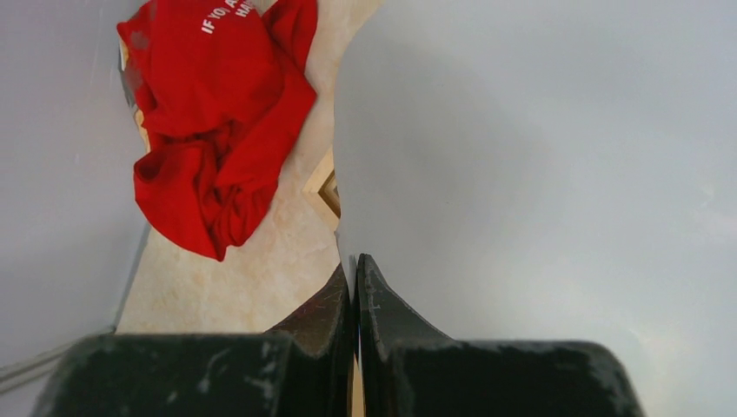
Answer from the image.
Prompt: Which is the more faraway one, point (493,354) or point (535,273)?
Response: point (535,273)

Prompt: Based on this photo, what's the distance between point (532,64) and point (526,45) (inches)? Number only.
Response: 0.5

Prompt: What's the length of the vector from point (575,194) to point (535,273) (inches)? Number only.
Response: 2.4

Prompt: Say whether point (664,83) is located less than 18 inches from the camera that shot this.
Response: Yes.

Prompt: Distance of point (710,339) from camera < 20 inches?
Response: Yes.

